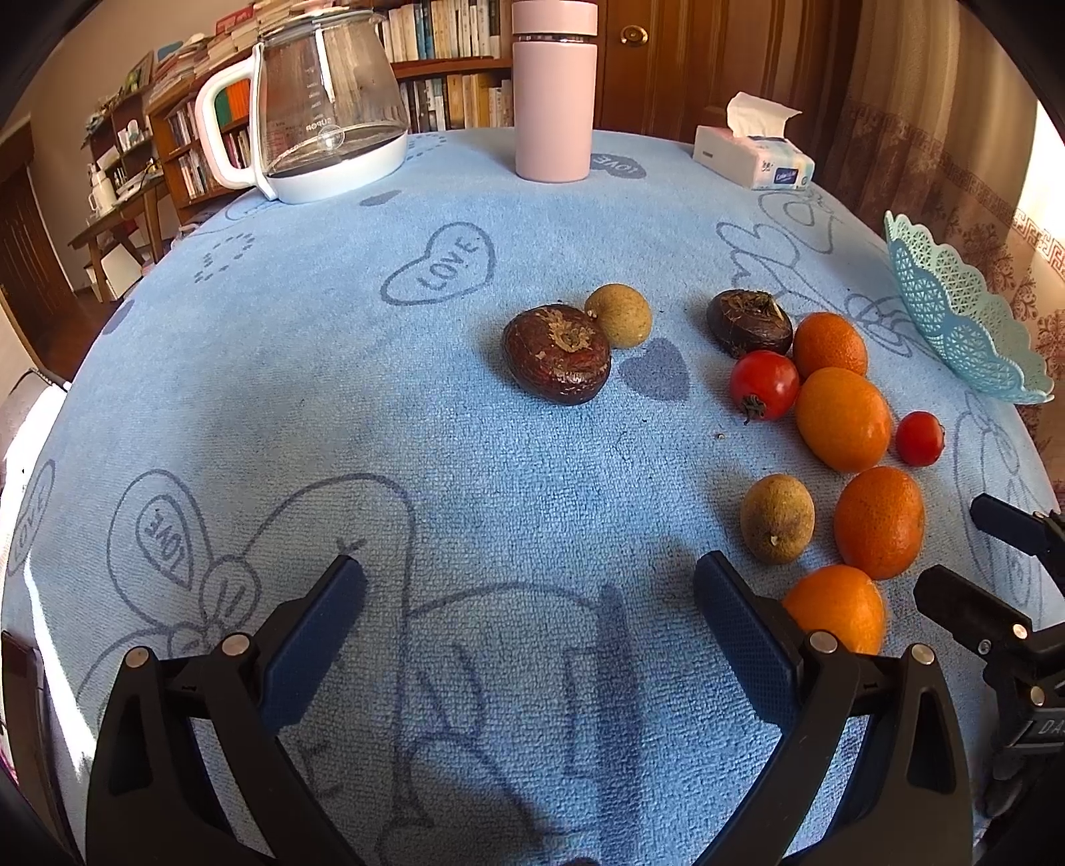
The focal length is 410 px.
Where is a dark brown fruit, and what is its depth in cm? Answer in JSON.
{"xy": [556, 350], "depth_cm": 13.8}
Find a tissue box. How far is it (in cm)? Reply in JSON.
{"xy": [756, 164], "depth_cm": 29.4}
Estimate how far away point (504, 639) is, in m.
0.101
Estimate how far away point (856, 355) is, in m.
0.132
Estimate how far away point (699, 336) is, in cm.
17.6
